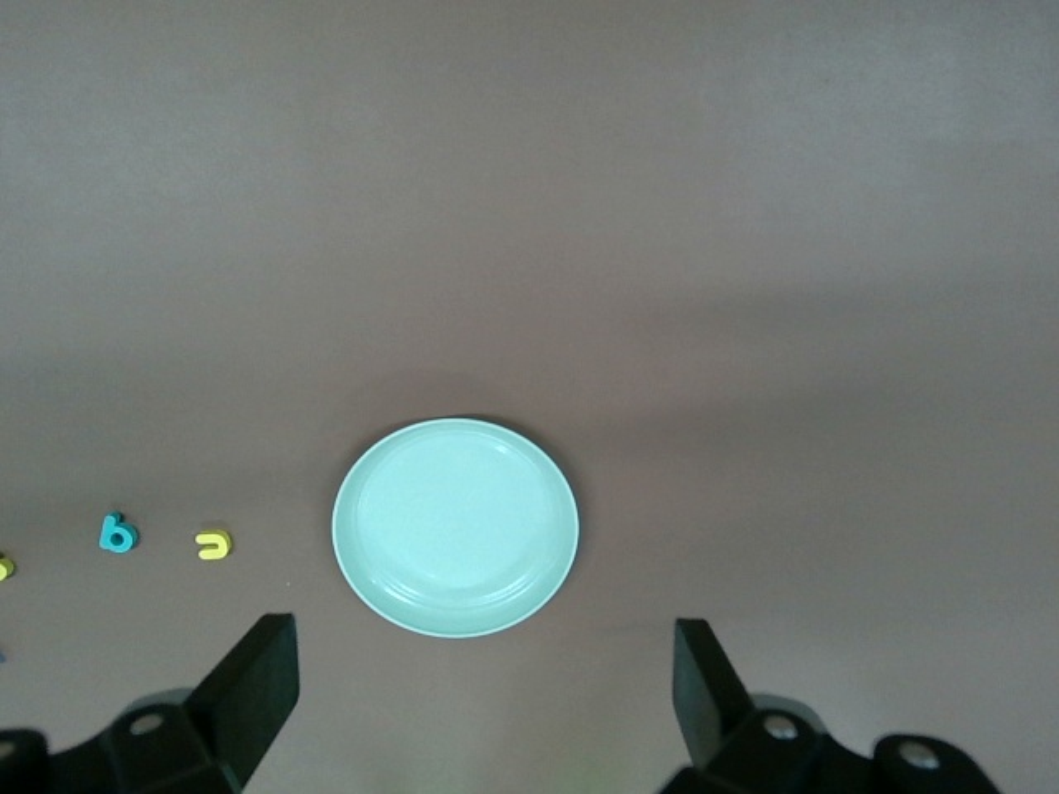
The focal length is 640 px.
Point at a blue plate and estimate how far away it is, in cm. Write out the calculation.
Position in the image: (454, 525)
Edges: (333, 528), (578, 528)
Span in the image = 578 − 333 = 245 px
Actual span ≈ 19.7 cm
Depth = focal length × actual span / span in the image = 640 × 19.7 / 245 = 51.5 cm
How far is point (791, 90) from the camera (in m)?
0.46
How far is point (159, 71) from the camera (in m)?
0.43
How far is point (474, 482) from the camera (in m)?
0.53
